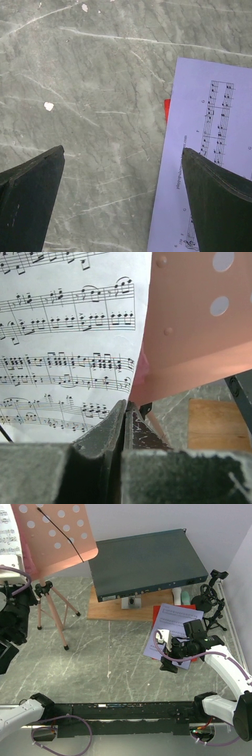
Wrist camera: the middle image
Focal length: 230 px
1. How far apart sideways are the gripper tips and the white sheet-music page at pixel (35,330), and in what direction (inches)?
left 2.9
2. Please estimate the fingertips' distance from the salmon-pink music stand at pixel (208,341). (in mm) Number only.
133
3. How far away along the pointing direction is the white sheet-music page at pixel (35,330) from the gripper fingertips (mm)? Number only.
61
